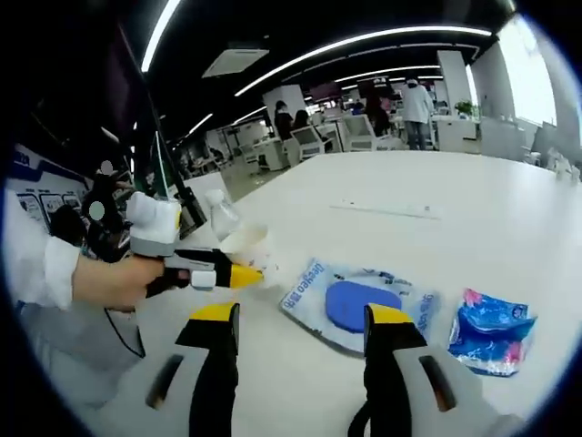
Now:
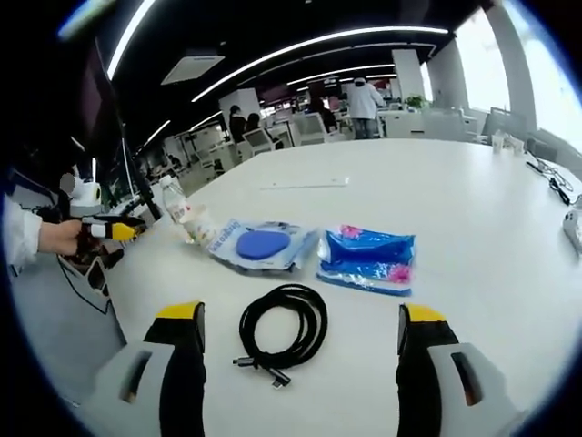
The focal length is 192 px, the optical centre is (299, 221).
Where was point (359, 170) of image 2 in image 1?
[450, 196]
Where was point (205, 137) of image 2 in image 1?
[249, 131]
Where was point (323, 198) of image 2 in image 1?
[424, 236]
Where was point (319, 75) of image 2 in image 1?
[365, 73]
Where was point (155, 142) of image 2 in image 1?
[196, 134]
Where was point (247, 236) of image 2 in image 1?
[339, 289]
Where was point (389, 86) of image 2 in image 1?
[433, 89]
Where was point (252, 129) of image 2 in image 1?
[300, 127]
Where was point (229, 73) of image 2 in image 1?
[273, 68]
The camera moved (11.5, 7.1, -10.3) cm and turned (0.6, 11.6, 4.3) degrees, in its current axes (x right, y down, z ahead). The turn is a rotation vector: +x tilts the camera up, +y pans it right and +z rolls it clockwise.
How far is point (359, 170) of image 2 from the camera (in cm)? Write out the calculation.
In image 1: (450, 196)
Lens distortion: too large to triangulate
Depth by eye: about 55.4 cm
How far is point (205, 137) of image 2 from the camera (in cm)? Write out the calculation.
In image 1: (249, 131)
Lens distortion: too large to triangulate
Depth by eye: about 482.6 cm
